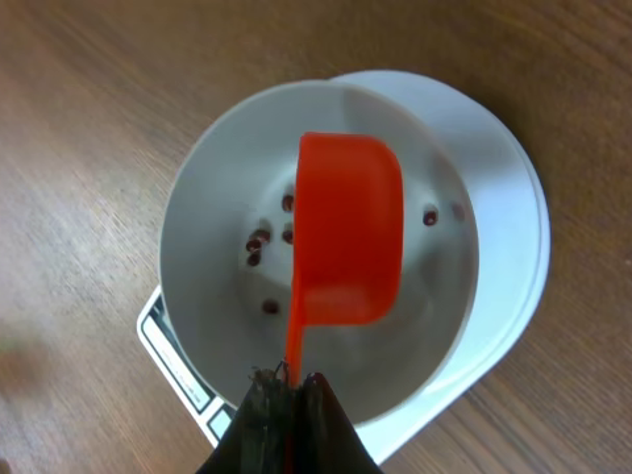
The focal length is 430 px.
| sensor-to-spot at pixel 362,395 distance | 15.4 cm |
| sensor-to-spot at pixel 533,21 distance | 20.0 cm |
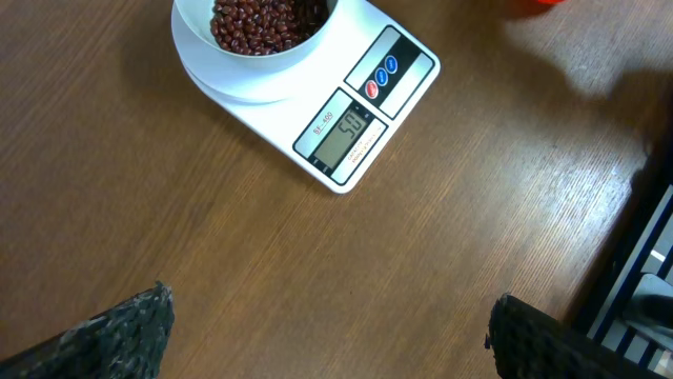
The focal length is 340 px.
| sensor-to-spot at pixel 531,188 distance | 31.0 cm |
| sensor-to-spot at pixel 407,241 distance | 30.2 cm |
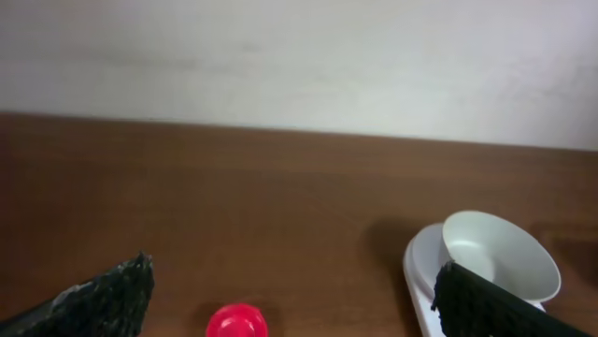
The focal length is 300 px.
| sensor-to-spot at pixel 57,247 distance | 37.5 cm |
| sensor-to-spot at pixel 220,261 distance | 38.5 cm |
